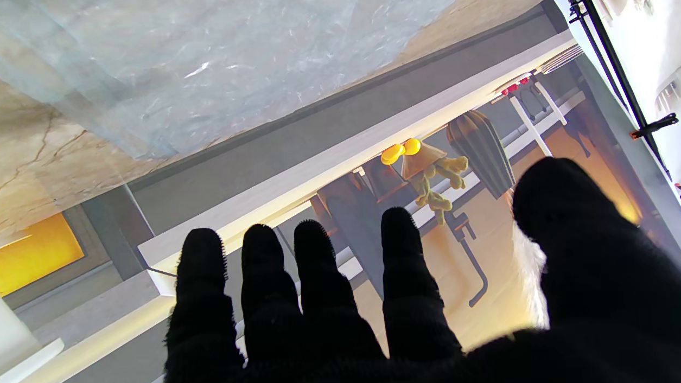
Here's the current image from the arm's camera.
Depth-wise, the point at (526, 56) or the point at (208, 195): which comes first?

The point at (208, 195).

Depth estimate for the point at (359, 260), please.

18.8 inches.

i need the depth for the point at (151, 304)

14.7 inches.

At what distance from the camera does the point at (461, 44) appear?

26.9 inches.

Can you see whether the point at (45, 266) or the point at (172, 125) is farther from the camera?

The point at (45, 266).

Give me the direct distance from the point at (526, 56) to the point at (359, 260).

27.9 inches.

